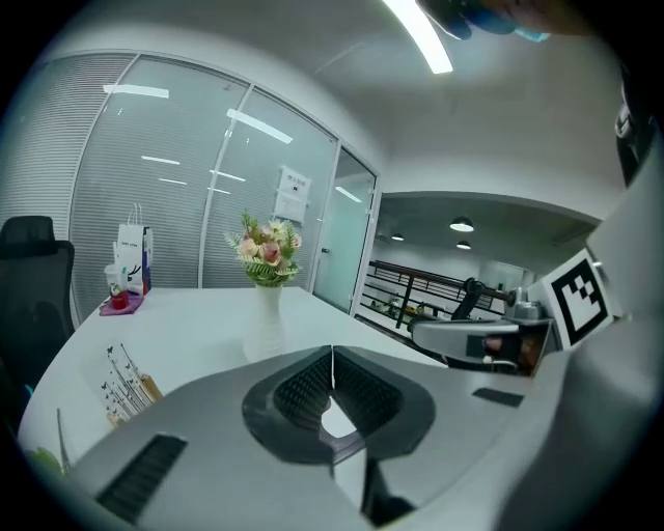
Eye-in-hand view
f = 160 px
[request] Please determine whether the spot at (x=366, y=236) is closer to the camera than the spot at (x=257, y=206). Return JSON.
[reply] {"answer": false}
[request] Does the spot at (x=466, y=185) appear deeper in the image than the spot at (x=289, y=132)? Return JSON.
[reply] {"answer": true}
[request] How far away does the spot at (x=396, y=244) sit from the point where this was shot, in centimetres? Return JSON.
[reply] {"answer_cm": 560}
